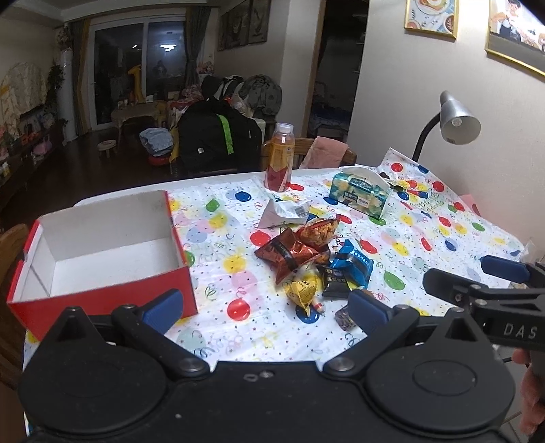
[request] Measuring horizontal pixel position from the image's left edge, is the juice bottle at x=282, y=142 nearer to that edge than the grey desk lamp?
[reply] yes
[request] In the camera image, which one lacks the other on its left side: the juice bottle at x=282, y=142 or the grey desk lamp?
[reply] the juice bottle
